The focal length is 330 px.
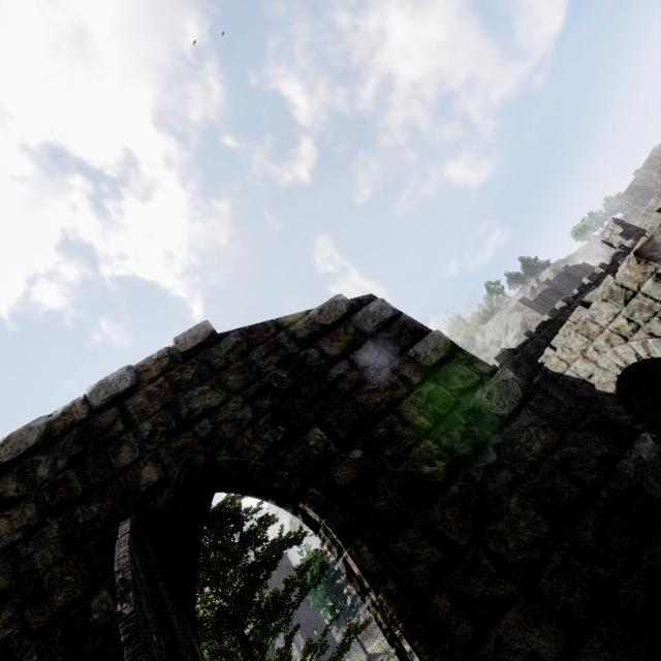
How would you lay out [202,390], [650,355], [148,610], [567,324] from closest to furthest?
[148,610] → [202,390] → [650,355] → [567,324]

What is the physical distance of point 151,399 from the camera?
4.35 meters

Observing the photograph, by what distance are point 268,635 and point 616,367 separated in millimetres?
10792

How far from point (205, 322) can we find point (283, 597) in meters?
6.98

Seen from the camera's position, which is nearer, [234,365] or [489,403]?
[489,403]

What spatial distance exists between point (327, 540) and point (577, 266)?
5167cm

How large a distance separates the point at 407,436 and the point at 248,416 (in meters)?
1.91

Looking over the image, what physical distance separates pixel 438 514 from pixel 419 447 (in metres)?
0.66

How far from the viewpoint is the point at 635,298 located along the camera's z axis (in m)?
6.97

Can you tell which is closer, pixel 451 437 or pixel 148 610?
pixel 148 610

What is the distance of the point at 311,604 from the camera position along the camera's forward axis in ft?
84.6

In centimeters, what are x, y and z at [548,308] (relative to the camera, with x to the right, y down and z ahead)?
(2528, -257, 3825)

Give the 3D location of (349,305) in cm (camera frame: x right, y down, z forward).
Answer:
(29, -38, 493)

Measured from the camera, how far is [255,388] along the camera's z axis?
4.29m

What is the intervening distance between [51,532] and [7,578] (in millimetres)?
467

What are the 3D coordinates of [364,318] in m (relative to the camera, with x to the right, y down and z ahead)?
(0.48, -0.17, 4.74)

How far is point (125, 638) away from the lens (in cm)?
210

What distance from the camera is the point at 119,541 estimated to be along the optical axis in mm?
2775

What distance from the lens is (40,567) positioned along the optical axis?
3314mm

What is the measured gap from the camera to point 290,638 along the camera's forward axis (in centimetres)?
951

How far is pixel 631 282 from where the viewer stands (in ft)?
22.5

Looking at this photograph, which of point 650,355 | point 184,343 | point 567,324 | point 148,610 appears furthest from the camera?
point 567,324

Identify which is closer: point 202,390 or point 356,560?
point 356,560
